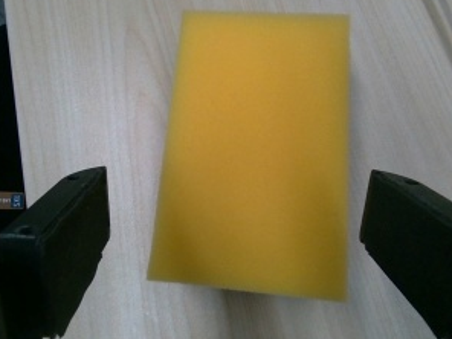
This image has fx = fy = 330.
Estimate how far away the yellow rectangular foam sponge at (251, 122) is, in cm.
12.8
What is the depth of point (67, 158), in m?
0.17
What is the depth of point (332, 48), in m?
0.13
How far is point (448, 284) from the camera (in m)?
0.07
